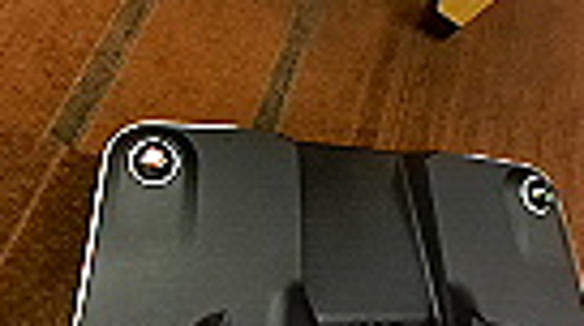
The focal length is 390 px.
**Which sits closer to the camera, the spot at (414, 169) or the spot at (427, 32), in this frame? Tell me briefly.**
The spot at (414, 169), by the look of it.

**Which sits closer to the camera, the spot at (242, 276) or the spot at (264, 6), in this frame? Tell me briefly.**
The spot at (242, 276), by the look of it.

**Which sits closer to the camera, the spot at (285, 70) or the spot at (560, 100), in this frame? Tell me briefly.**
The spot at (285, 70), by the look of it.

